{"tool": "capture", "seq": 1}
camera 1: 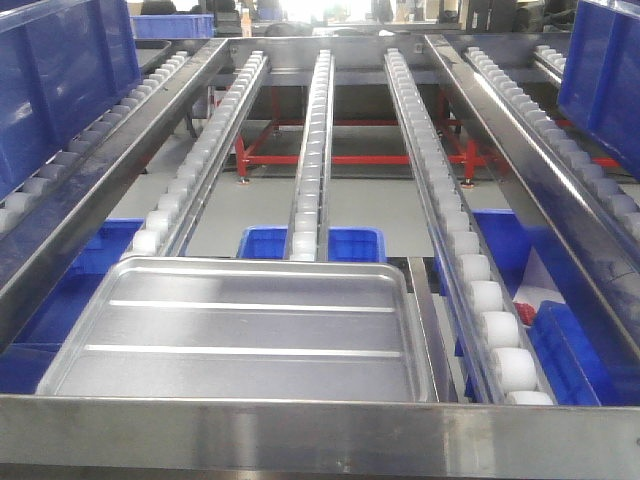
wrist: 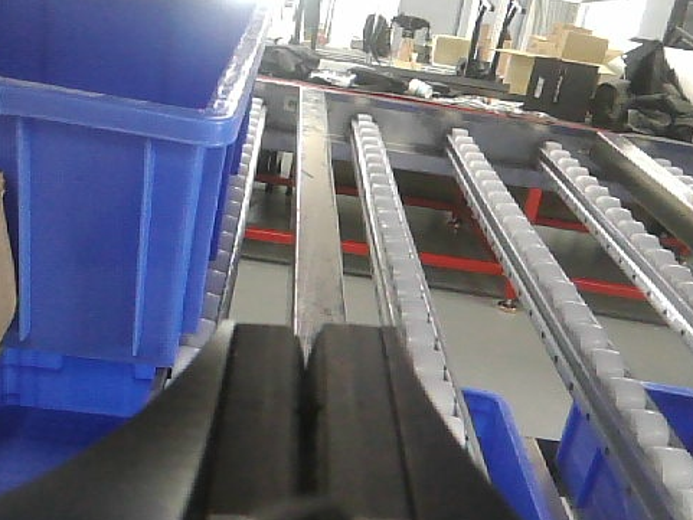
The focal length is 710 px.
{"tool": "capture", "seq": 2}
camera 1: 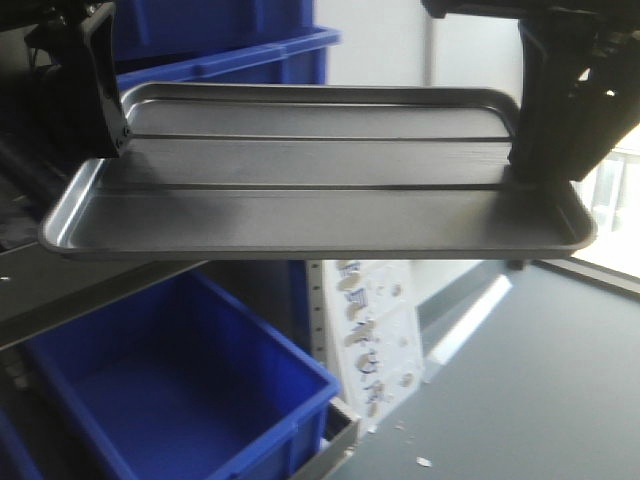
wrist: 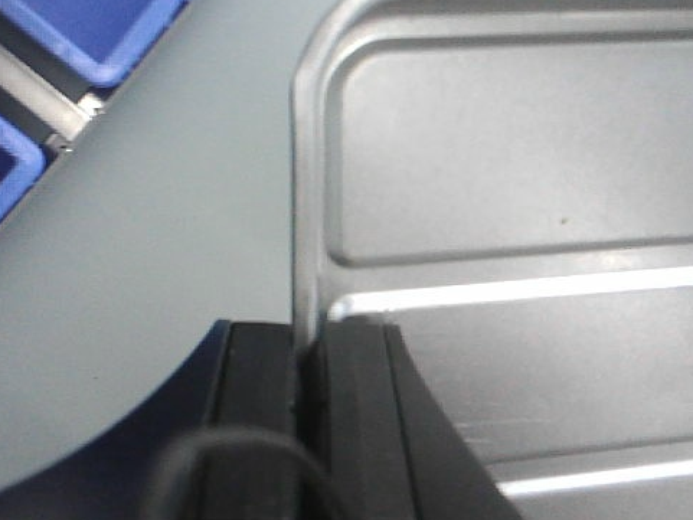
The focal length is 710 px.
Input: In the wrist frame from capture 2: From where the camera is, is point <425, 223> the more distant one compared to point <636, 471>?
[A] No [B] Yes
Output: [A] No
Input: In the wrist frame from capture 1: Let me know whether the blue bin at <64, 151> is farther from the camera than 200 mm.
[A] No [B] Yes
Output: [B] Yes
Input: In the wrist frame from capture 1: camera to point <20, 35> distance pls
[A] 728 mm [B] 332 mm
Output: [A] 728 mm
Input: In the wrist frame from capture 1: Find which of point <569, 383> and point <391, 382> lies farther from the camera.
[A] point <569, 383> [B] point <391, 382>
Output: [A] point <569, 383>
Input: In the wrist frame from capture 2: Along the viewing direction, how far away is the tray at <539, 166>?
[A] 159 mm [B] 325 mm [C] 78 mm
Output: [A] 159 mm
